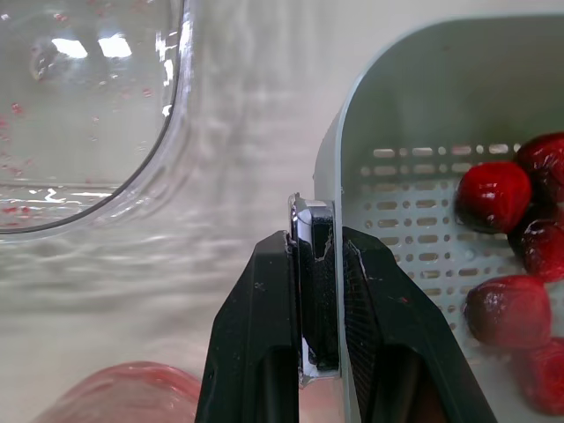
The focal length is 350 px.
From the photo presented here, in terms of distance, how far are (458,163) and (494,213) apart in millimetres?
25

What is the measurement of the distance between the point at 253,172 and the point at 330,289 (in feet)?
0.329

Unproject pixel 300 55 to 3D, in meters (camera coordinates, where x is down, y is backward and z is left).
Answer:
(-0.079, -0.171, -0.008)

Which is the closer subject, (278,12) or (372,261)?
(372,261)

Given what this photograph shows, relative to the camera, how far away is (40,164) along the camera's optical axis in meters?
0.156

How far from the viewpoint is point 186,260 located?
0.532 feet

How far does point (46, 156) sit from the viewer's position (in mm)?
156

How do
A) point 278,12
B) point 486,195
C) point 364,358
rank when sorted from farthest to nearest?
point 278,12 > point 486,195 > point 364,358

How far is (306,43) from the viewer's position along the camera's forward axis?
17.2 centimetres

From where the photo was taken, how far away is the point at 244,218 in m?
0.166

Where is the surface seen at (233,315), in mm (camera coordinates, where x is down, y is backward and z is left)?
(19, -64, 9)

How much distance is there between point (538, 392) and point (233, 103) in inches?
6.90

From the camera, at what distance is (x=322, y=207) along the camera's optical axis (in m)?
0.083

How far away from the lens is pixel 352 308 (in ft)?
0.237

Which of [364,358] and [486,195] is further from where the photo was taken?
[486,195]

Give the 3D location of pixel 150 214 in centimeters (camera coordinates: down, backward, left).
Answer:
(0.0, -16.0, 6.2)

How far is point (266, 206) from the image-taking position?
0.549 feet

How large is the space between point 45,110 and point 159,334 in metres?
0.116

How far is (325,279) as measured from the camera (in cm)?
7.7

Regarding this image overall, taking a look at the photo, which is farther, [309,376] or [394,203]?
[394,203]

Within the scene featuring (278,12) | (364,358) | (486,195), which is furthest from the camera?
(278,12)

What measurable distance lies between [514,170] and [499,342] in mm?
67

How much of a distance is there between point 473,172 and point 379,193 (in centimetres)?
3.7
